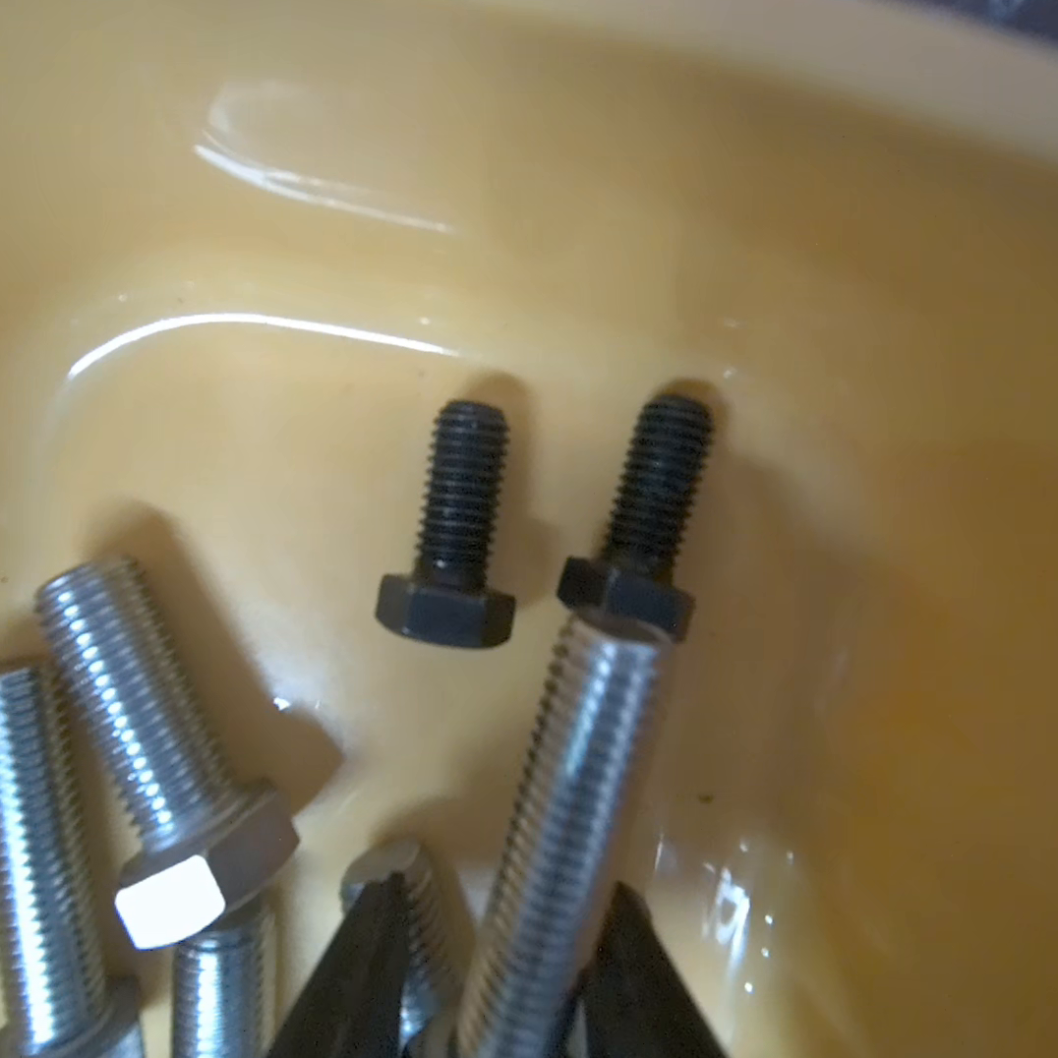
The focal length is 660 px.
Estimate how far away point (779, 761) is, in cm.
11.1
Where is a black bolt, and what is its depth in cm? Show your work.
Pixel: (436, 606)
Edges: (438, 643), (486, 404)
Span in the image = sqrt((486 - 438)^2 + (643 - 404)^2) = 244 px
Actual span: about 3.3 cm
Depth = focal length * actual span / span in the image = 660 * 3.3 / 244 = 8.9 cm
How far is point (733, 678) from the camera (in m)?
0.110
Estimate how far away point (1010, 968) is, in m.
0.076
